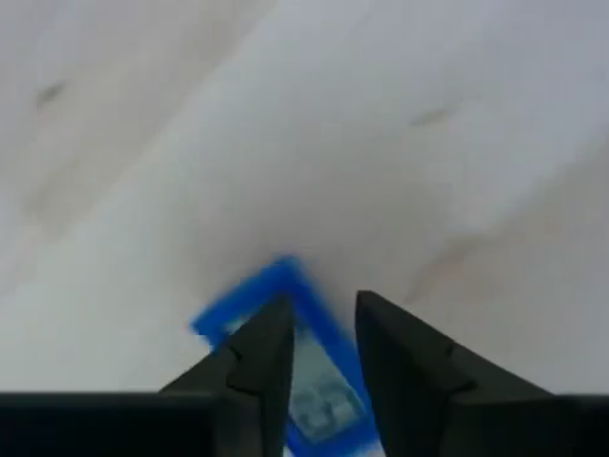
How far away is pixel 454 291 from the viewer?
0.403ft

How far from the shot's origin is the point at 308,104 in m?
0.115

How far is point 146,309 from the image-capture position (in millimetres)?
130

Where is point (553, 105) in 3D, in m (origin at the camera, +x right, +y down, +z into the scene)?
(0.066, -0.032, 0.112)

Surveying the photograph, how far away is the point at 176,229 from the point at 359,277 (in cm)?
5.7

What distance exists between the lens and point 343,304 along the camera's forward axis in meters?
0.125

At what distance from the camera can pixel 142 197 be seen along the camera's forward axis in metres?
0.123

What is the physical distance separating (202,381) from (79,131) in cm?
9.5

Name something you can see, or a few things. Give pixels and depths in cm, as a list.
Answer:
- blue block (321, 378): 12.6 cm

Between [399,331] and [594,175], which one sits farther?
[594,175]

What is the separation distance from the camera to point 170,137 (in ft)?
0.390

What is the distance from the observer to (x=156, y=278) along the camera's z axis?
127 mm

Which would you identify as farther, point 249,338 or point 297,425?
point 297,425

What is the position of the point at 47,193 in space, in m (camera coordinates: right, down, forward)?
(-0.081, -0.011, 0.124)

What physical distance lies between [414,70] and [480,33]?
0.019m

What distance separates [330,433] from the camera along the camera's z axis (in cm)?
12.8

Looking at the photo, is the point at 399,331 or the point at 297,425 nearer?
the point at 399,331
